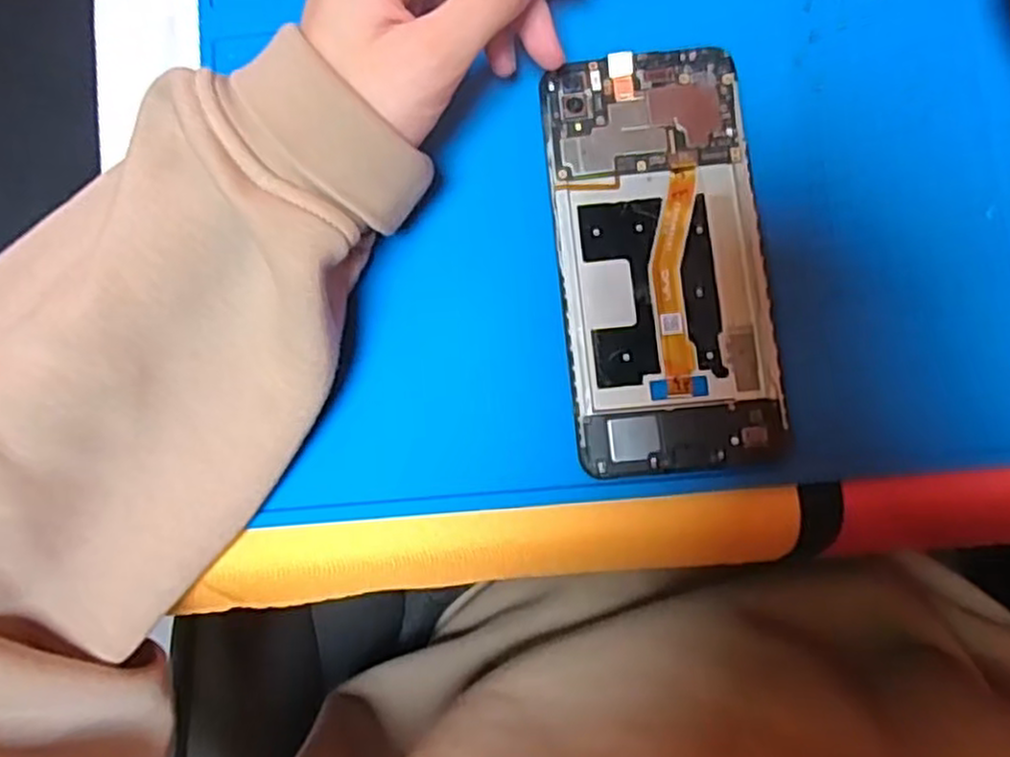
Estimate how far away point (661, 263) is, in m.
0.261
